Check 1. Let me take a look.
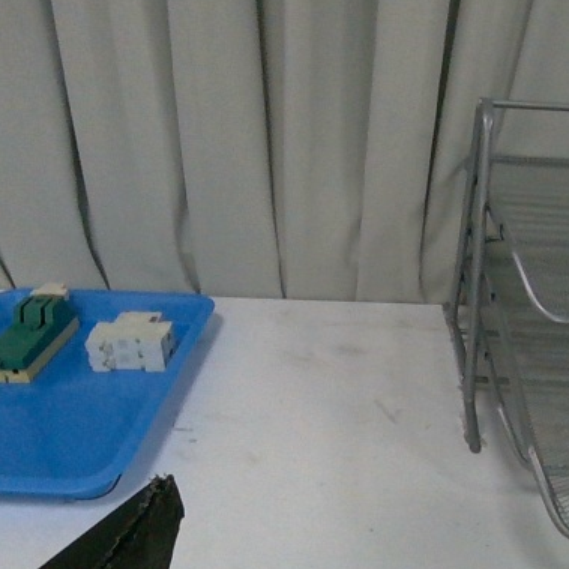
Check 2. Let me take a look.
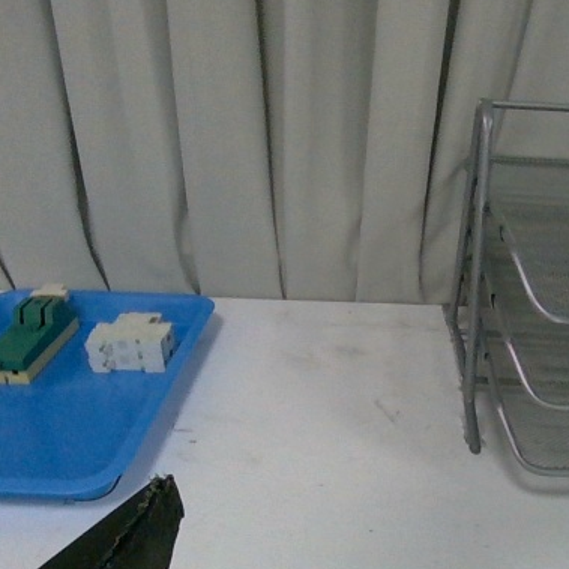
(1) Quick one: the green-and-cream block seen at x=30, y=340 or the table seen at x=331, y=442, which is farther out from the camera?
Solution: The green-and-cream block
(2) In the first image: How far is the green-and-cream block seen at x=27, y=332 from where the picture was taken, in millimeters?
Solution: Approx. 626 mm
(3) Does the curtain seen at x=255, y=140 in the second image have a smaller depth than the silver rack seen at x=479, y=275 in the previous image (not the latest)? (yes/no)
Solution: No
